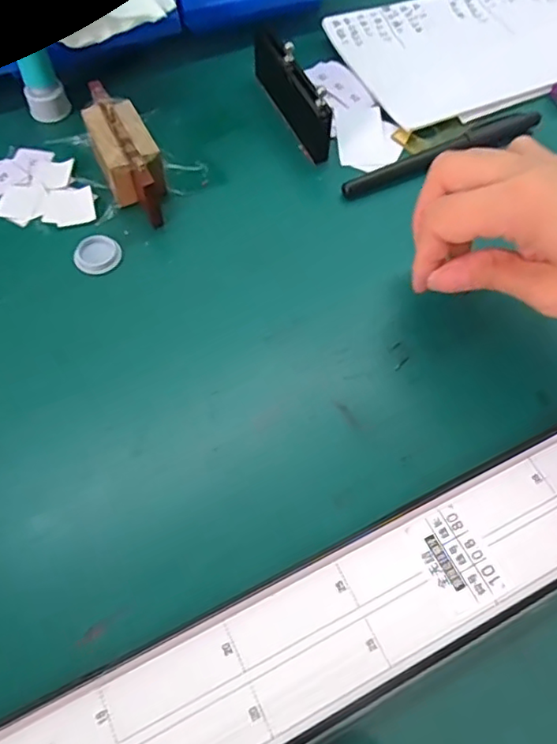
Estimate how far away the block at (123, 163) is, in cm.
33.8
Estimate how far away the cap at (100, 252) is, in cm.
32.1
